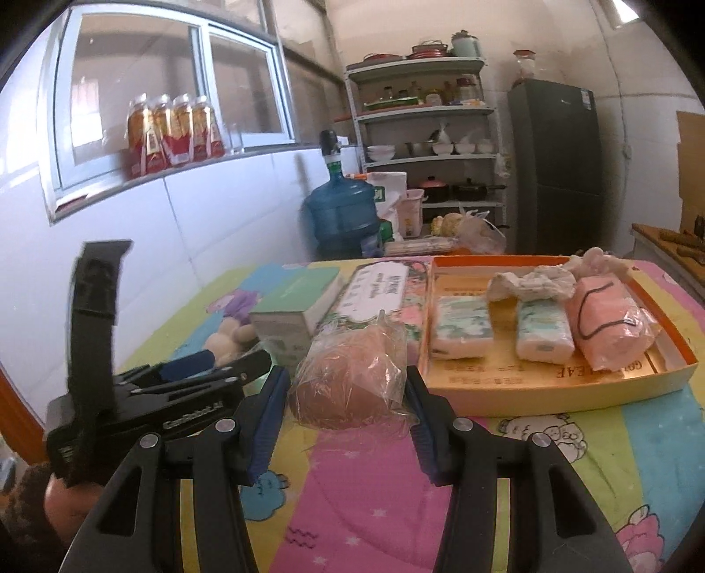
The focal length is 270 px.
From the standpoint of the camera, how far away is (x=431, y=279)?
301 mm

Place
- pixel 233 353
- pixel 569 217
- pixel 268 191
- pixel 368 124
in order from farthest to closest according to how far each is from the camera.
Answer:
pixel 368 124, pixel 569 217, pixel 268 191, pixel 233 353

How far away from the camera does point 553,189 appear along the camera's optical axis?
1263mm

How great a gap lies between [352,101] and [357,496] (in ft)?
6.572

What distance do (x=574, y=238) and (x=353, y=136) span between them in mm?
1769

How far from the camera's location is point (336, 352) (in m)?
0.108

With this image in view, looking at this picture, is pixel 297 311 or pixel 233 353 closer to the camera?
pixel 297 311

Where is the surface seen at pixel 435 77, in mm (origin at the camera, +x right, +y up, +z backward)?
(695, 1752, -1496)

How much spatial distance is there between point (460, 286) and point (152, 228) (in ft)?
1.755

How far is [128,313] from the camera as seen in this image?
36.0cm

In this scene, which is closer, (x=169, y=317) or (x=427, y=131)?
(x=169, y=317)

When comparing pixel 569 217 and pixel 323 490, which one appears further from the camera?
pixel 569 217

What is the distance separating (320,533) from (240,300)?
25.7 centimetres

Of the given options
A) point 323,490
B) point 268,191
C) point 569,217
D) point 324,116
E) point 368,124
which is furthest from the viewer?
point 368,124

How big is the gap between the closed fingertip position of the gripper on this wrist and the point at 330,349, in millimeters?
25

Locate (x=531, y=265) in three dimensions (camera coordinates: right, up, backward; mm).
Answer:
(249, 49, -305)

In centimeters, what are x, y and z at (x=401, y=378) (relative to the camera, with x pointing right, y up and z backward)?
(2.1, -3.0, -10.2)

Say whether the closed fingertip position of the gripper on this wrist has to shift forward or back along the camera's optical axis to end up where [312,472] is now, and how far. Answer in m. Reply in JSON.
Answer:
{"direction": "forward", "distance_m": 0.033}

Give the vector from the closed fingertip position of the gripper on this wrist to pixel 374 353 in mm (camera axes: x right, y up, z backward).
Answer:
(10, 16, 24)

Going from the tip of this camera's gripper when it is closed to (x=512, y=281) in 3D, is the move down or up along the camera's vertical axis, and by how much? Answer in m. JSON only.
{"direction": "up", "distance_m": 0.055}

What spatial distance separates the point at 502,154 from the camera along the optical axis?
4.568 ft

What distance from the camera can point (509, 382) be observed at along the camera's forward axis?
0.187 meters

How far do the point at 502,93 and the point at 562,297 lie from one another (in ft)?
7.266

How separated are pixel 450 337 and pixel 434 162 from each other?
202.6 cm

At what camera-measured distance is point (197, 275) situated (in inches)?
20.62

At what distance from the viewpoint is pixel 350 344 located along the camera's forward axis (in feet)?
0.361

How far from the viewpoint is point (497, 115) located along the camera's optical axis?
126.2cm
